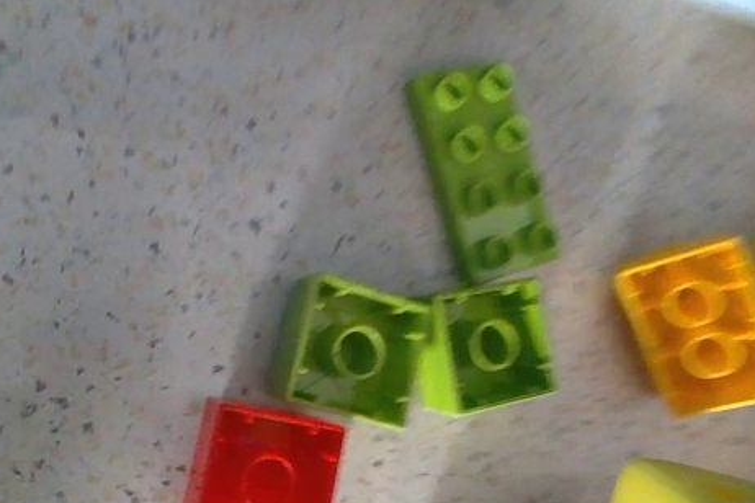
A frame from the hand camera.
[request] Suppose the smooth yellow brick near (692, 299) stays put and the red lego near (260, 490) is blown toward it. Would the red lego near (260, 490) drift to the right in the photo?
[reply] Yes
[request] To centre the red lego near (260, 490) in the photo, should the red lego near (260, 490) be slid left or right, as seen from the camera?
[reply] Right
